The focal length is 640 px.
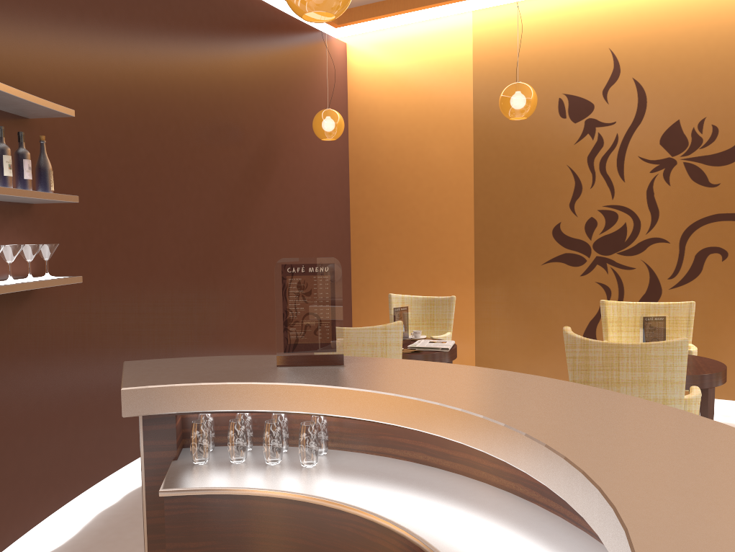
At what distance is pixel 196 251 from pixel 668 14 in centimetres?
458

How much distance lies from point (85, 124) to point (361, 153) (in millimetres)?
3842

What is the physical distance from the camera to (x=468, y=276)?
6741mm

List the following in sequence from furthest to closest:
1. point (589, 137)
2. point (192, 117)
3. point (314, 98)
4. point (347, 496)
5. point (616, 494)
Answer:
1. point (314, 98)
2. point (589, 137)
3. point (192, 117)
4. point (347, 496)
5. point (616, 494)

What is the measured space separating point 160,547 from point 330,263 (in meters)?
1.18

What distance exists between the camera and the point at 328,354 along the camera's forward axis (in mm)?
2459

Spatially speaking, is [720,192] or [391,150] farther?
[391,150]

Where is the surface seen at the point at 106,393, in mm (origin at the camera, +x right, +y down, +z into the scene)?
(-1654, 742, 4051)

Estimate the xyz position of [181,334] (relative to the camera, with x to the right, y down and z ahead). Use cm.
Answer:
(-143, 45, 489)

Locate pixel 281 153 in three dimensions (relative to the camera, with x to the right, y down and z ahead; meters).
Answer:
(-0.84, -1.20, 6.24)

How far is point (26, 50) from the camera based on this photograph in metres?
3.34

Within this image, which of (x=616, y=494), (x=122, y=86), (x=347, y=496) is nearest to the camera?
(x=616, y=494)

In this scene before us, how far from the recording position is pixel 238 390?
2.19 meters

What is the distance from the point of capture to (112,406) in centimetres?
411

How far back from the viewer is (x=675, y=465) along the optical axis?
1334 mm

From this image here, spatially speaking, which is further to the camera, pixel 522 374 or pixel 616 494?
pixel 522 374

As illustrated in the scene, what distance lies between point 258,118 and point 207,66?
796mm

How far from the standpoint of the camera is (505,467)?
75.3 inches

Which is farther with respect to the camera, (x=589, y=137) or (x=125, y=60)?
(x=589, y=137)

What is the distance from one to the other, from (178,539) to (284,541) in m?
0.34

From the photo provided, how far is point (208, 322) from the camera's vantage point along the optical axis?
17.2 ft

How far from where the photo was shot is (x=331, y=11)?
8.53ft

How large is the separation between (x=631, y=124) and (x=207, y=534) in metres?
5.31
